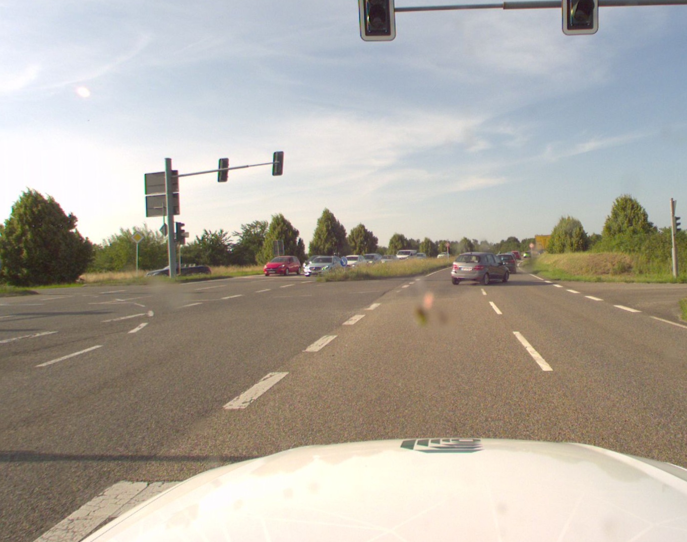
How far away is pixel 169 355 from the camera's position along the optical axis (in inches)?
322

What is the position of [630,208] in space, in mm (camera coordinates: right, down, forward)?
(26043, -5551, 40105)

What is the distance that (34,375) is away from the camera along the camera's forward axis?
24.0 ft

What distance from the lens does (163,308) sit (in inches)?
632

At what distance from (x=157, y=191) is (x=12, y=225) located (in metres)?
17.5

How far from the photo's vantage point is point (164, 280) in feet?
101

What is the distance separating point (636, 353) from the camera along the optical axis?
674cm

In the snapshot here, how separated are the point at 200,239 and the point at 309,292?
63.0 metres

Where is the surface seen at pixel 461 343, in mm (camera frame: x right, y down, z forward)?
(2019, 1209, 8003)

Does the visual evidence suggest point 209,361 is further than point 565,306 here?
No

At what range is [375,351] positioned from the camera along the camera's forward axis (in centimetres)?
774

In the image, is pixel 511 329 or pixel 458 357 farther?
pixel 511 329

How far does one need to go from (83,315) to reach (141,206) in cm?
1902

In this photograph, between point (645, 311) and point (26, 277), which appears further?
point (26, 277)

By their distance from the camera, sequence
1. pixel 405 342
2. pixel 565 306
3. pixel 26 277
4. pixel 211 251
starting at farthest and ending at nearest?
pixel 211 251 > pixel 26 277 > pixel 565 306 > pixel 405 342

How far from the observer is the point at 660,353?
662 centimetres

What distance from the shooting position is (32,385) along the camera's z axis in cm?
667

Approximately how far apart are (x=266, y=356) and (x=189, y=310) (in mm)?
8052

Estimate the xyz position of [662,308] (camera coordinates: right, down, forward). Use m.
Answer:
(8.65, 1.03, 11.94)

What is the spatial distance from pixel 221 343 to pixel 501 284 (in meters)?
17.1

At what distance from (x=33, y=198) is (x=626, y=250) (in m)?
45.6

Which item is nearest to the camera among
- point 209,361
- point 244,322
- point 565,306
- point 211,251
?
point 209,361

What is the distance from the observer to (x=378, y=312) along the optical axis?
42.6ft
